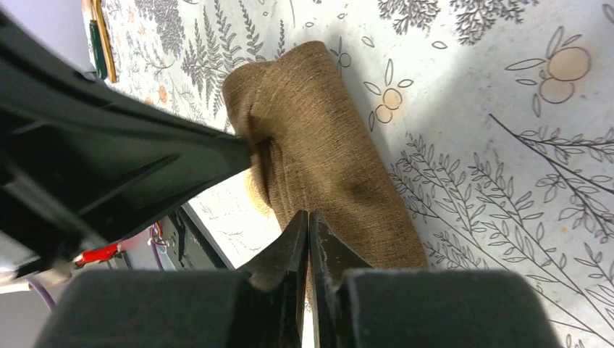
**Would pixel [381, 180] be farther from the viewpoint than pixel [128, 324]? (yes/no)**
yes

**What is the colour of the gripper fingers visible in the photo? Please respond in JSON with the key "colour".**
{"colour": "black"}

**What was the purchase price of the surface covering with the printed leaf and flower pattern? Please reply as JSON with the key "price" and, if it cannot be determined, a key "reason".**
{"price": null, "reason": "The price cannot be determined from the photo."}

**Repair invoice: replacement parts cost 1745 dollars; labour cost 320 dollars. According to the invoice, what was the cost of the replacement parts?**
The replacement parts cost 1745 dollars.

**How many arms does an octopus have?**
Eight arms

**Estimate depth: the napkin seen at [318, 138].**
Roughly 14.5 centimeters.

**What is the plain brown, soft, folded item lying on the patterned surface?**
A folded cloth or napkin

